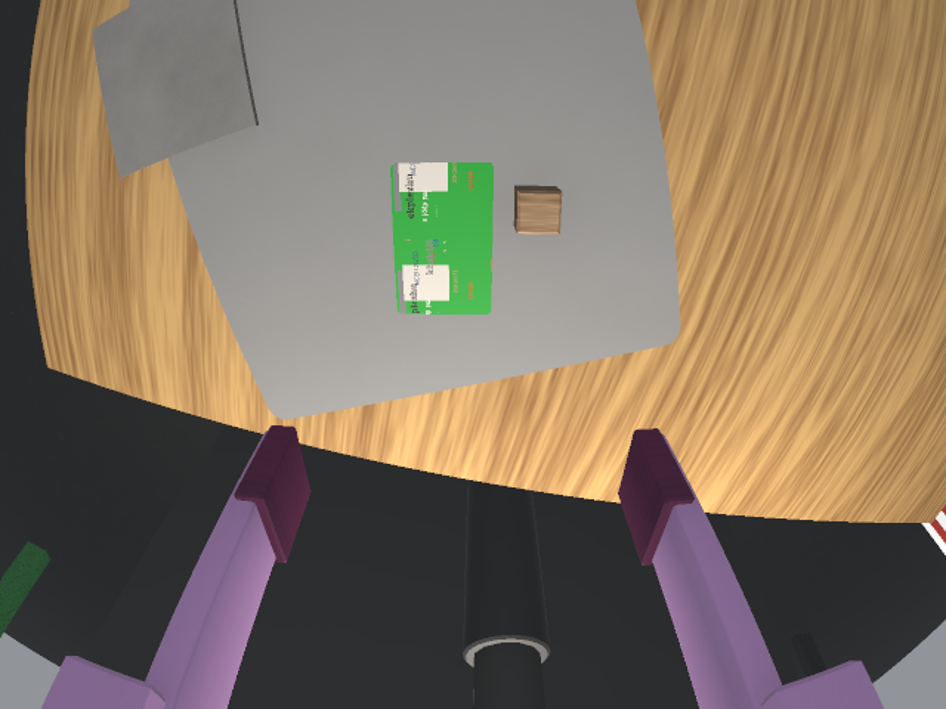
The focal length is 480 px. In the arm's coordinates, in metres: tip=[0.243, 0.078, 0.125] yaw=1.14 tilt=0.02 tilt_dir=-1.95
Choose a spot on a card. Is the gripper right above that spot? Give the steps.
Card: pixel (442, 237)
Spot straight below the gripper: (472, 251)
Gap right in the picture ≈ -0.016 m
Gap up in the picture ≈ 0.008 m
Picture right, in the arm's axes = (cos(yaw), sin(yaw)) = (cos(1.14), sin(1.14)) = (0.418, 0.909)
Picture up, in the arm's axes = (-sin(yaw), cos(yaw)) = (-0.909, 0.418)
Move = gap right × picture right + gap up × picture up = -0.016 × (0.418, 0.909) + 0.008 × (-0.909, 0.418) = (-0.014, -0.011) m
Goal = tip + move = (0.243, 0.078) + (-0.014, -0.011) = (0.229, 0.067) m
Length of the move = √((-0.014)² + (-0.011)²) = 0.018 m
Lined up (within 0.02 m)? 0.018 < 0.02, so yes
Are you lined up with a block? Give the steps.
Block: pixel (537, 210)
Spot straight below the gripper: (472, 251)
Gap right in the picture ≈ 0.031 m
Gap up in the picture ≈ 0.028 m
Picture right, in the arm's axes = (cos(yaw), sin(yaw)) = (cos(1.14), sin(1.14)) = (0.418, 0.909)
Picture up, in the arm's axes = (-sin(yaw), cos(yaw)) = (-0.909, 0.418)
Move = gap right × picture right + gap up × picture up = 0.031 × (0.418, 0.909) + 0.028 × (-0.909, 0.418) = (-0.012, 0.040) m
Goal = tip + move = (0.243, 0.078) + (-0.012, 0.040) = (0.231, 0.118) m
Length of the move = √((-0.012)² + 0.040²) = 0.042 m
Lined up (within 0.02 m)? 0.042 ≥ 0.02, so no
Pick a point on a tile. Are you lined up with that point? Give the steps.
Tile: pixel (172, 79)
Spot straight below the gripper: (472, 251)
Gap right in the picture ≈ -0.171 m
Gap up in the picture ≈ 0.109 m
Picture right, in the arm's axes = (cos(yaw), sin(yaw)) = (cos(1.14), sin(1.14)) = (0.418, 0.909)
Picture up, in the arm's axes = (-sin(yaw), cos(yaw)) = (-0.909, 0.418)
Move = gap right × picture right + gap up × picture up = -0.171 × (0.418, 0.909) + 0.109 × (-0.909, 0.418) = (-0.171, -0.110) m
Goal = tip + move = (0.243, 0.078) + (-0.171, -0.110) = (0.072, -0.032) m
Length of the move = √((-0.171)² + (-0.110)²) = 0.203 m
Lined up (within 0.02 m)? 0.203 ≥ 0.02, so no
